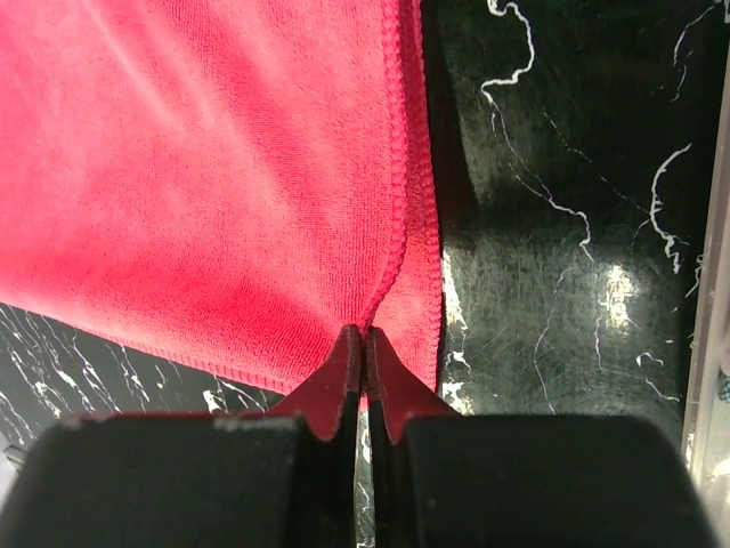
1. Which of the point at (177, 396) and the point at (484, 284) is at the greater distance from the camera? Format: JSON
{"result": "point at (177, 396)"}
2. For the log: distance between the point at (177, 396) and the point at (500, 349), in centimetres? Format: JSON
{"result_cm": 26.1}
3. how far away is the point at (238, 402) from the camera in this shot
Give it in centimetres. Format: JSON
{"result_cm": 30.3}
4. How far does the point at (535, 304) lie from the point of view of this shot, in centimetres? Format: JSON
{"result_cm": 17.0}
